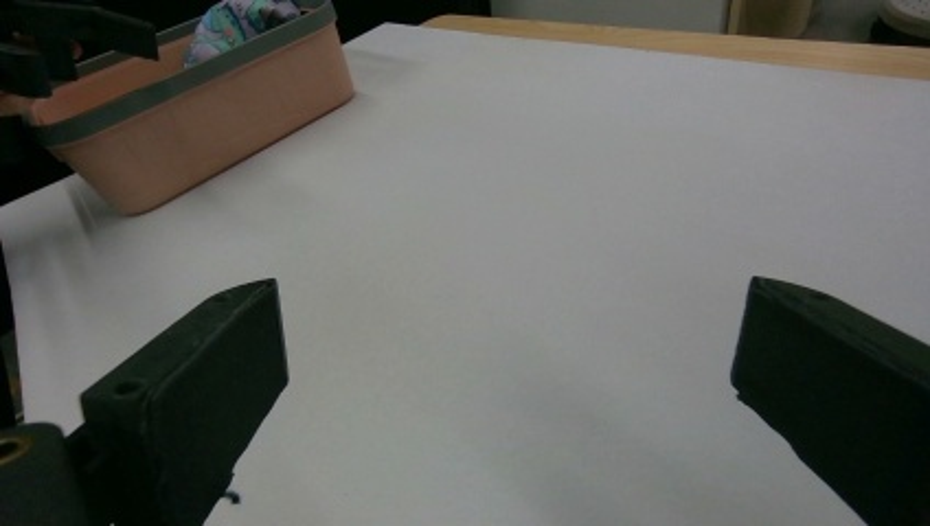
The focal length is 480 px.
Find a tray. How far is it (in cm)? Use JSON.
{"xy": [198, 108], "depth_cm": 38.6}
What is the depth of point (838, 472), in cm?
6.7
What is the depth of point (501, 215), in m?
0.283
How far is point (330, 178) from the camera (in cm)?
36.8
